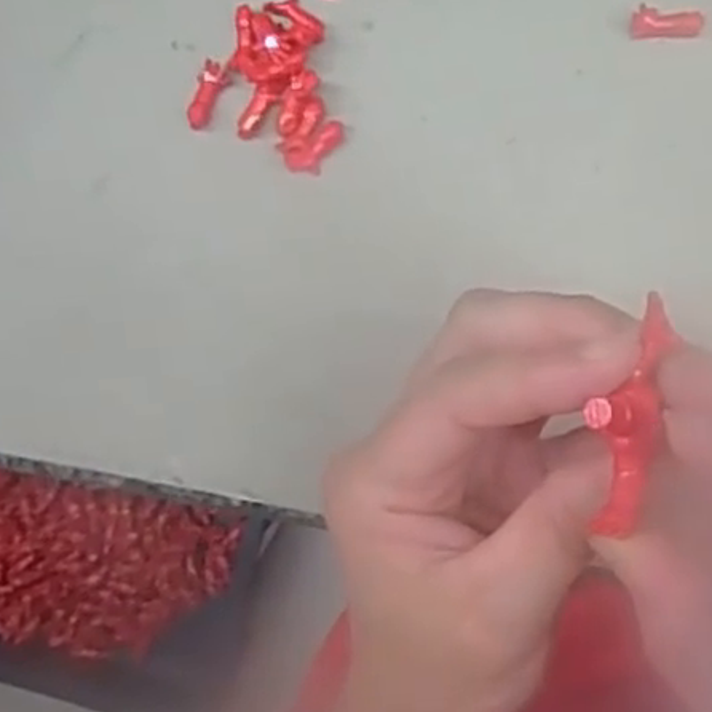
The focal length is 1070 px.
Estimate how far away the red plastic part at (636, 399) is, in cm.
21.8
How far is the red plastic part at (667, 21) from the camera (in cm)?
35.2
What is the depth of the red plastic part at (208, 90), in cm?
36.8
